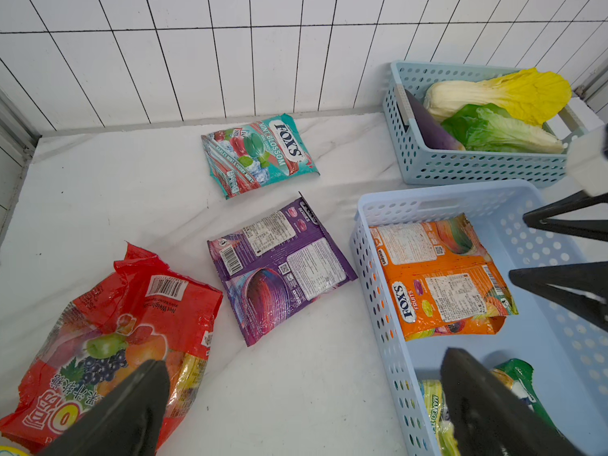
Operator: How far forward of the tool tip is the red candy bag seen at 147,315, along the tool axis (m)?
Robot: 0.139 m.
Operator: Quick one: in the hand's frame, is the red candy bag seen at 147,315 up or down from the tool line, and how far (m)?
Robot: Down 0.120 m.
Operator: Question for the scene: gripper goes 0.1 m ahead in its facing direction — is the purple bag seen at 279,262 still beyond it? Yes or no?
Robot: Yes.
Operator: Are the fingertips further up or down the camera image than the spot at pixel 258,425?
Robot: Up.
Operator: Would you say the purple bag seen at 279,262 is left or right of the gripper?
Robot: Left.
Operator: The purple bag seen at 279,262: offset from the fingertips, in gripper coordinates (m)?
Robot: Left 0.011 m / down 0.117 m / forward 0.217 m.
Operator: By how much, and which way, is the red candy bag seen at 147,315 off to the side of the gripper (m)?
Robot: Left 0.142 m.
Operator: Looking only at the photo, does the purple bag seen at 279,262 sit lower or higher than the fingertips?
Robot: Higher.
